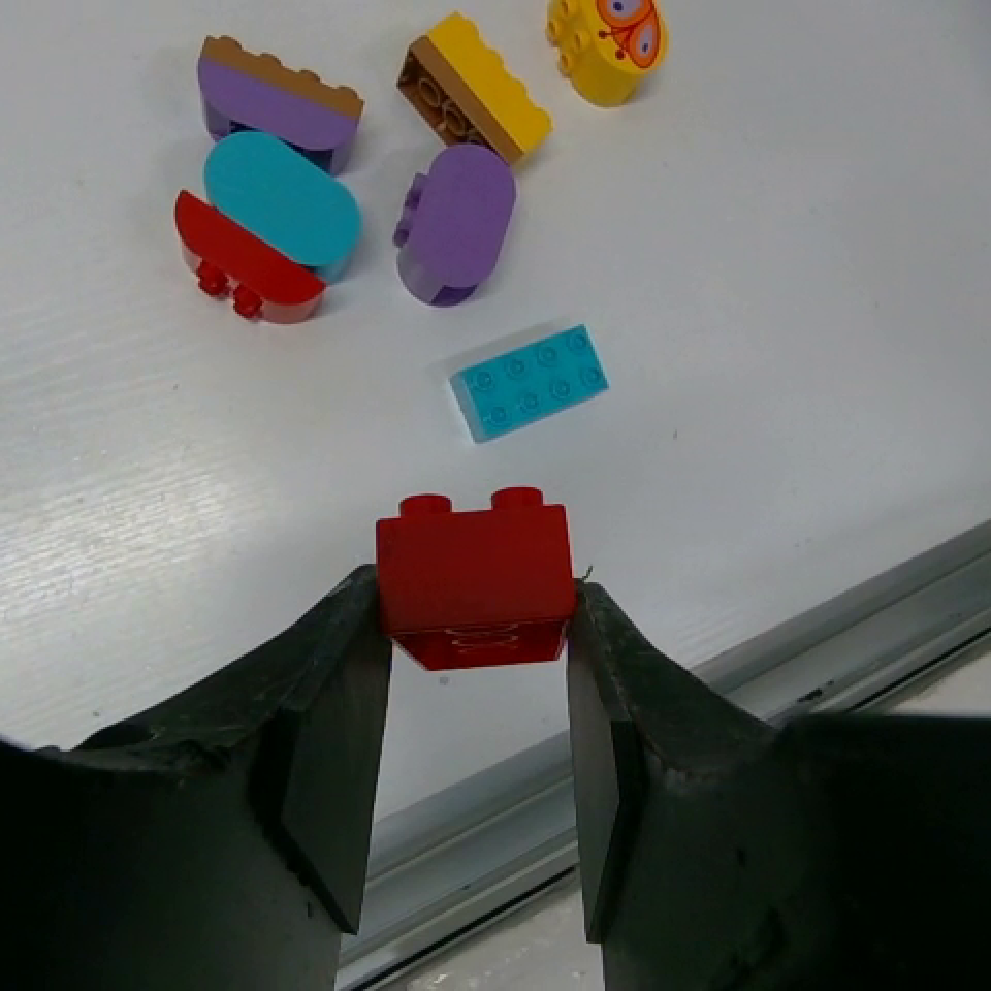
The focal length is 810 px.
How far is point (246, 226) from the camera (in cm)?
30.9
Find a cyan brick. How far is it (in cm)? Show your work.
Position in the image: (529, 382)
Edge pixels: (462, 410), (597, 354)
Size in pixels = sqrt((597 - 462)^2 + (410 - 354)^2) = 146 px
True size: about 6.7 cm
Depth = focal length * true size / size in pixels = 810 * 6.7 / 146 = 37.2 cm
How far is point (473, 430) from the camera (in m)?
0.360
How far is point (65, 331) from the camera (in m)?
0.316
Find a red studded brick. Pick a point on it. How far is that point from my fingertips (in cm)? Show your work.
Where the fingertips would meet: pixel (478, 593), depth: about 14.9 cm
Red studded brick: pixel (475, 585), depth: about 13.2 cm
Ahead = object depth - fingertip depth = 13.2 - 14.9 = -1.7 cm
Right of the fingertips: about 0.0 cm
Down from the fingertips: about -0.3 cm
Straight-line distance = sqrt(ahead^2 + right^2 + down^2) = sqrt((-1.7)^2 + 0.0^2 + (-0.3)^2) = 1.7 cm
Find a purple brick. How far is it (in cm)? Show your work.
Position in the image: (277, 98)
Edge pixels: (203, 95), (350, 150)
Size in pixels = sqrt((350 - 203)^2 + (150 - 95)^2) = 157 px
True size: about 5.8 cm
Depth = focal length * true size / size in pixels = 810 * 5.8 / 157 = 29.9 cm
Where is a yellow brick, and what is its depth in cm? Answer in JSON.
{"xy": [473, 85], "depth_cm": 34.1}
